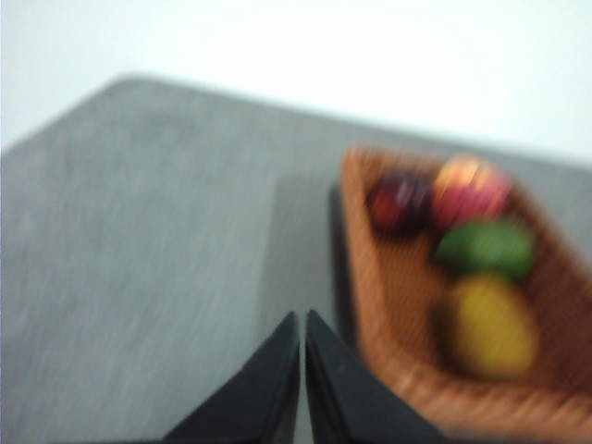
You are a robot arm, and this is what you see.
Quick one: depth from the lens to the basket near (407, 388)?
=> 20.9 centimetres.
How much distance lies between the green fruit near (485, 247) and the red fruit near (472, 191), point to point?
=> 6.3 centimetres.
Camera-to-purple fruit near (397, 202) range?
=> 37.8 centimetres.
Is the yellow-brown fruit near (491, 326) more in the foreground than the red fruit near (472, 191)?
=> Yes.
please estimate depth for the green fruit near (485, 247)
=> 34.5 centimetres.
